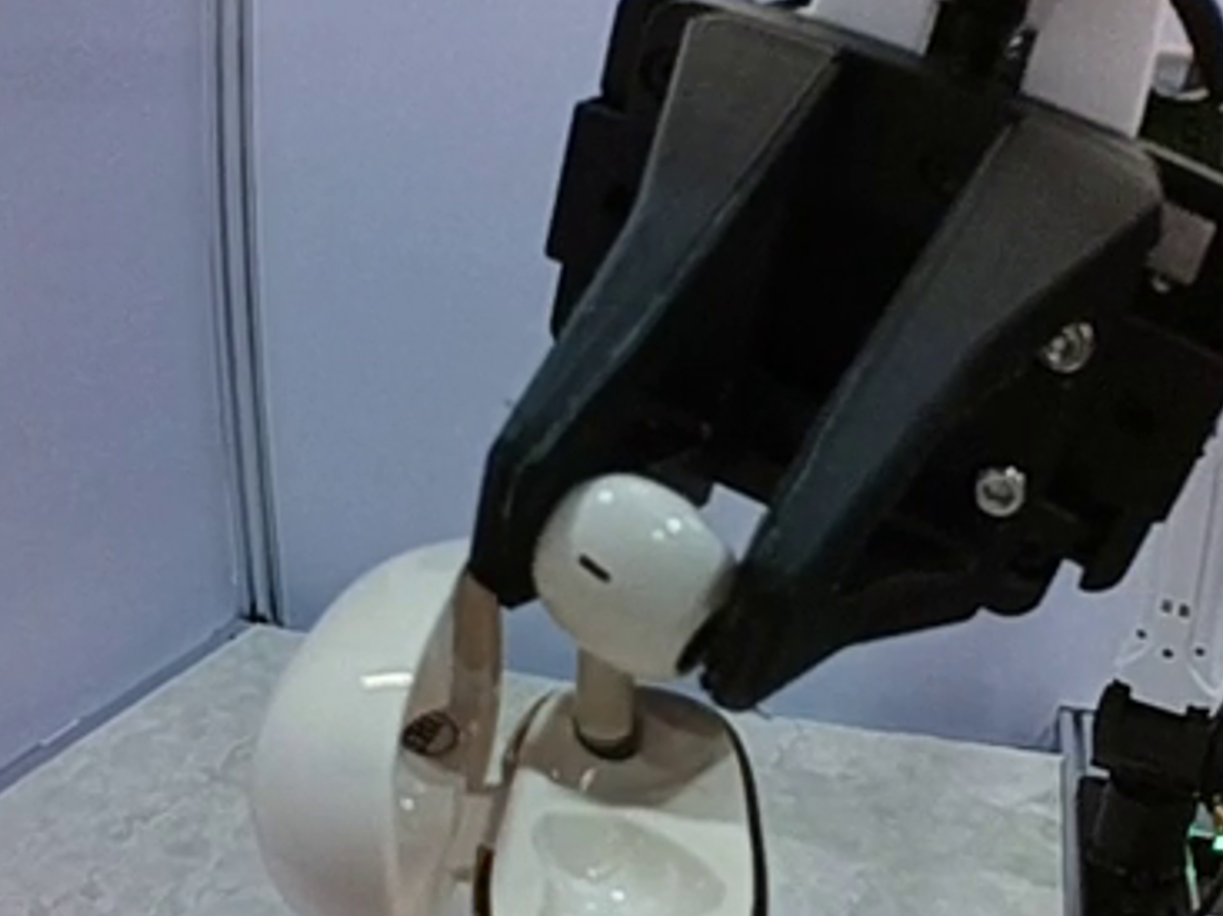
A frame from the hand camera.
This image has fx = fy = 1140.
Would a coin placed midway between the white earbud at (638, 571) and the lid at (378, 724) be on the right of the lid at (378, 724) in the photo?
Answer:
yes
Tallying items from right to left across the image, does the lid at (378, 724) get tallied before the white earbud at (638, 571)?
Answer:
no
